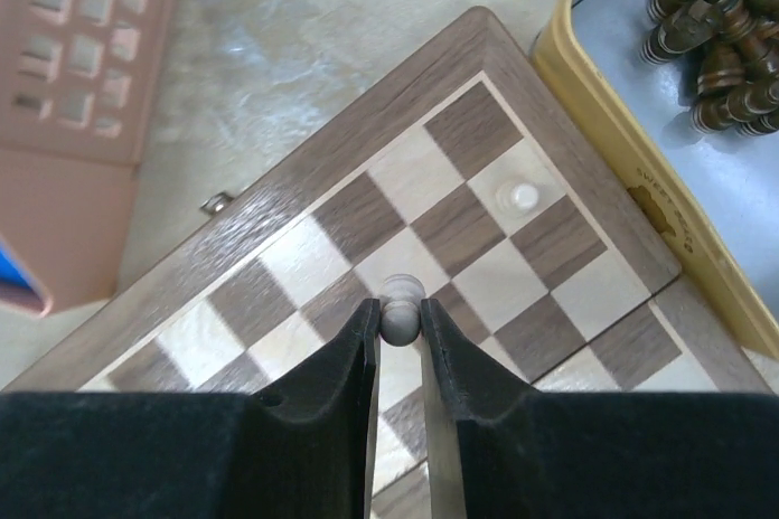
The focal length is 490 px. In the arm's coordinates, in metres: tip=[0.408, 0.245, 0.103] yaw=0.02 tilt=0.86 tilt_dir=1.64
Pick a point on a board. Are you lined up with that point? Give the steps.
Board: pixel (548, 277)
Going straight down, the gripper lands at: (400, 308)
Error right in the picture ≈ 0.059 m
Error up in the picture ≈ 0.004 m
Picture right, in the arm's axes = (cos(yaw), sin(yaw)) = (cos(0.02), sin(0.02)) = (1.000, 0.020)
Picture up, in the arm's axes = (-sin(yaw), cos(yaw)) = (-0.020, 1.000)
Move = error right × picture right + error up × picture up = 0.059 × (1.000, 0.020) + 0.004 × (-0.020, 1.000) = (0.059, 0.005) m
Goal = tip + move = (0.408, 0.245) + (0.059, 0.005) = (0.467, 0.250) m
Length of the move = √(0.059² + 0.005²) = 0.059 m
Lined up (within 0.02 m)? 0.059 ≥ 0.02, so no
